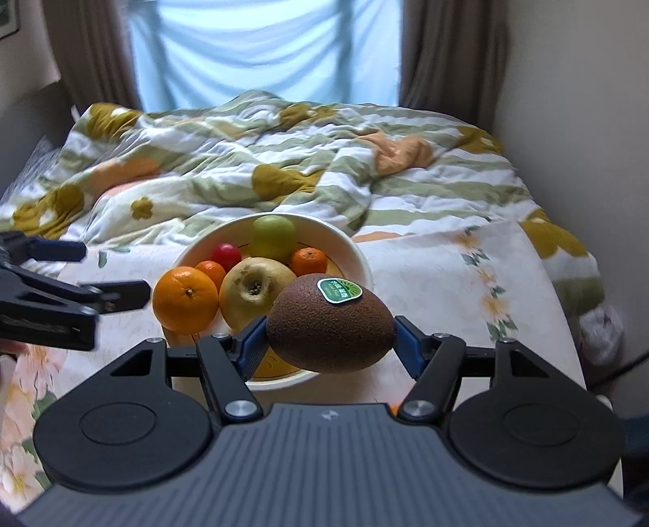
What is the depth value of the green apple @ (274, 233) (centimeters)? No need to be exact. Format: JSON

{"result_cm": 28}

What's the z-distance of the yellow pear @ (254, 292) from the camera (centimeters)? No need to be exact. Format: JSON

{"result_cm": 22}

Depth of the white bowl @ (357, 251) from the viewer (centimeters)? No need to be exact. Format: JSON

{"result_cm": 29}

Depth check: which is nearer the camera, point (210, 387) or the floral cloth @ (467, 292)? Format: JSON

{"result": "point (210, 387)"}

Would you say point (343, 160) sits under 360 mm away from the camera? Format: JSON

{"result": false}

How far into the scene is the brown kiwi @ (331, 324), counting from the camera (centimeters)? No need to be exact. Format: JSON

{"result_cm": 11}

